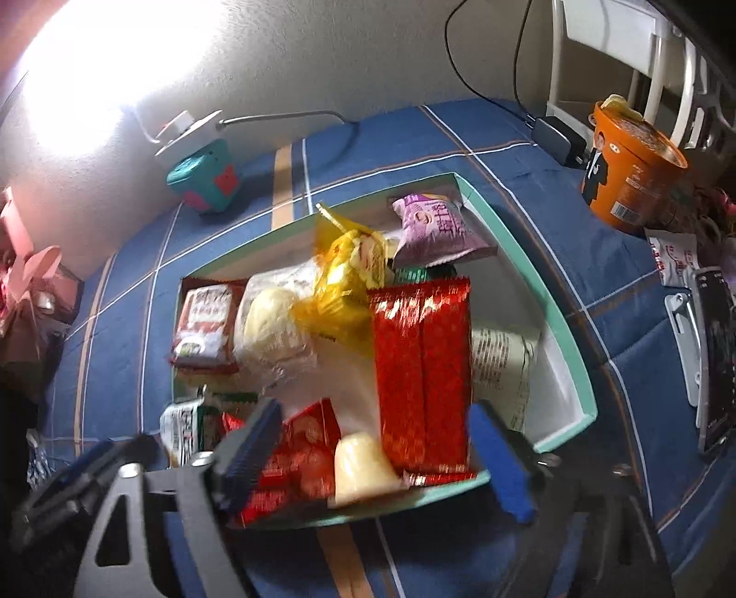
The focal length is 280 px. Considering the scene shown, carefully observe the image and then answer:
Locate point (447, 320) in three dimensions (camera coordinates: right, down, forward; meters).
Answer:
(0.040, -0.002, 0.148)

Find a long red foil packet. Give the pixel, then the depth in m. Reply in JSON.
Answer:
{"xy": [421, 368], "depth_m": 0.151}

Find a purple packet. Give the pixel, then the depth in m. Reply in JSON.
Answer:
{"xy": [437, 226], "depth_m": 0.171}

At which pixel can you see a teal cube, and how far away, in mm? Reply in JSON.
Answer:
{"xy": [205, 177], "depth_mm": 273}

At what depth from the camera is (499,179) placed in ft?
0.835

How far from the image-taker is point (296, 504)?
5.24 inches

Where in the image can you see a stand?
(685,352)

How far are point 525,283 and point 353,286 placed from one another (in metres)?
0.124

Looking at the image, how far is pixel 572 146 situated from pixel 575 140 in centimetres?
1.3

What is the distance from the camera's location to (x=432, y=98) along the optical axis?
13.58 inches

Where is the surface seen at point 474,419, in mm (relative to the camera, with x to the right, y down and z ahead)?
(40, 37, 102)

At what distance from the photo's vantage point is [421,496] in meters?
0.137

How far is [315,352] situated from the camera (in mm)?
163

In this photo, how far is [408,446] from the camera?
15.1 cm

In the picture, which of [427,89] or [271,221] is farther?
[427,89]

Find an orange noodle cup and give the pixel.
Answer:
(630, 170)

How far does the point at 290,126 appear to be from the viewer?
13.61 inches

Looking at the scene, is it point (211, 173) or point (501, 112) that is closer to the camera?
point (211, 173)

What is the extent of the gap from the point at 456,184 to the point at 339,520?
0.276 m

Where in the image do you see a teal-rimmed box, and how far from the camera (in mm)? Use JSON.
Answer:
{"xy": [561, 322], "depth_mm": 155}

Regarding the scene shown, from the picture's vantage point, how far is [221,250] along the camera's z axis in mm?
288

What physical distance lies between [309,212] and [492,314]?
0.678ft
